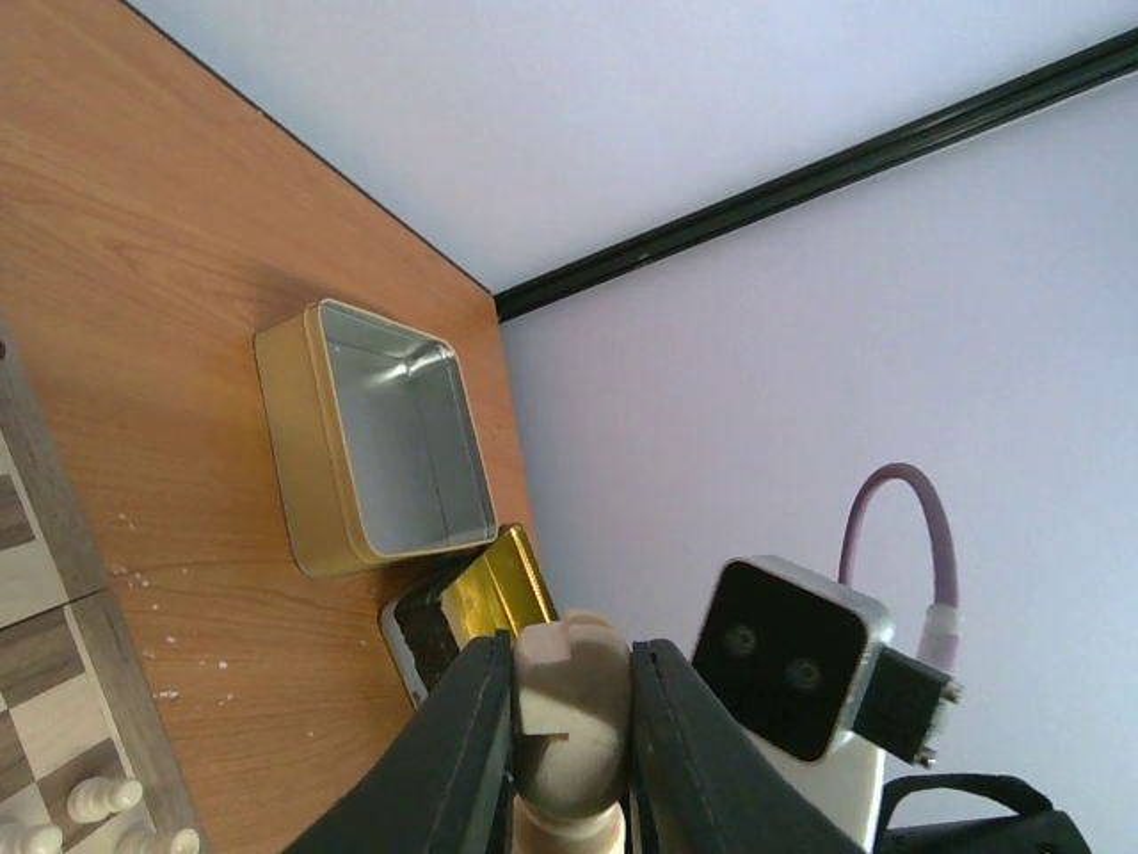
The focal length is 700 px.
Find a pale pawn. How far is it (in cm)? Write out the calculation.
Location: (100, 796)
Edges: (68, 800), (139, 800)
Apparent size = 139 - 68 = 71 px
Real size ~ 2.8 cm
Depth = focal length * real size / apparent size = 700 * 2.8 / 71 = 27.6 cm
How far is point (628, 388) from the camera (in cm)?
86.8
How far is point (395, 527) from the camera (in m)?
0.555
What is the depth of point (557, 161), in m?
0.722
